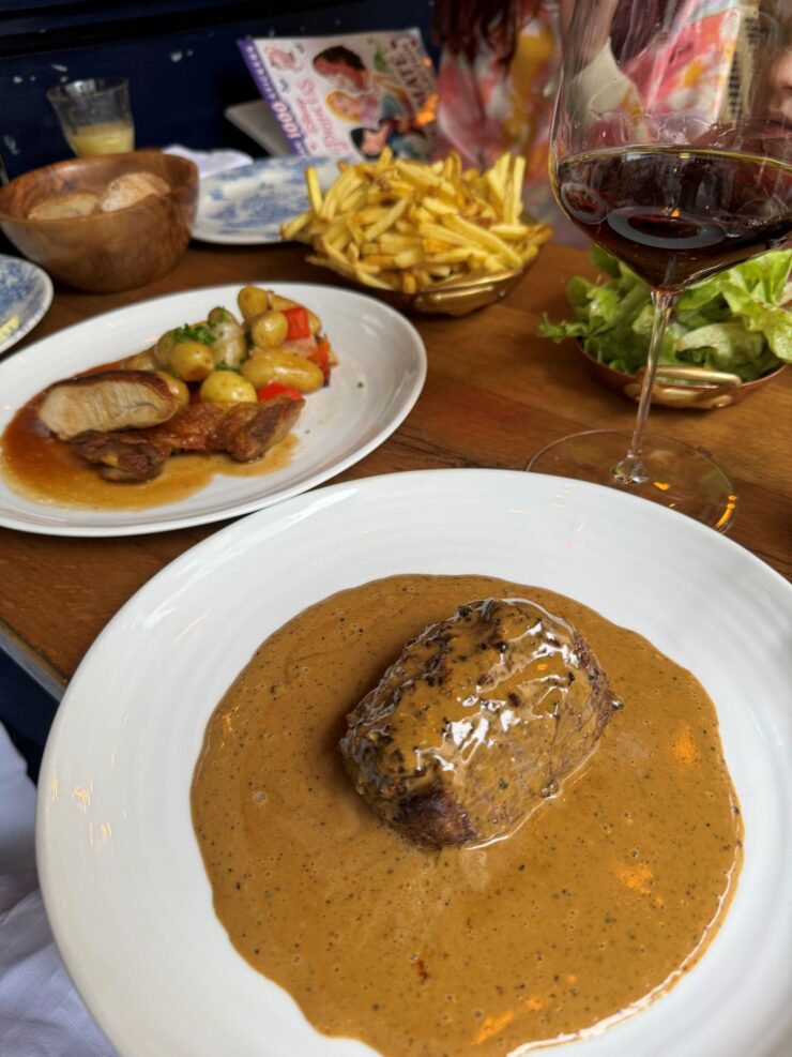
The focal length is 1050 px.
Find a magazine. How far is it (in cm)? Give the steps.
Pixel: (347, 93)
Edge pixels: (255, 80), (435, 104)
Span in the image = sqrt((435 - 255)^2 + (104 - 80)^2) = 182 px
True span: about 19.4 cm
Depth = focal length * true span / span in the image = 1050 * 19.4 / 182 = 111.9 cm
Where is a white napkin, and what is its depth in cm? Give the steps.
Pixel: (210, 159)
Edge pixels: (163, 150), (248, 164)
Span in the image = sqrt((248 - 163)^2 + (164 - 150)^2) = 86 px
True span: about 8.5 cm
Depth = focal length * true span / span in the image = 1050 * 8.5 / 86 = 103.8 cm
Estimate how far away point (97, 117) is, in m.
0.922
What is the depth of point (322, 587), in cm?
54.6
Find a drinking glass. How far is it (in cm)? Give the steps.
Pixel: (95, 115)
Edge pixels: (58, 85), (134, 147)
Span in the image = sqrt((134 - 58)^2 + (147 - 85)^2) = 98 px
True span: about 8.6 cm
Depth = focal length * true span / span in the image = 1050 * 8.6 / 98 = 92.1 cm
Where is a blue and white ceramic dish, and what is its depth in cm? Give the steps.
Pixel: (257, 199)
Edge pixels: (193, 228), (336, 163)
Span in the image = sqrt((336 - 193)^2 + (228 - 163)^2) = 157 px
True span: about 13.7 cm
Depth = focal length * true span / span in the image = 1050 * 13.7 / 157 = 91.6 cm
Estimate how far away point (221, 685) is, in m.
0.513
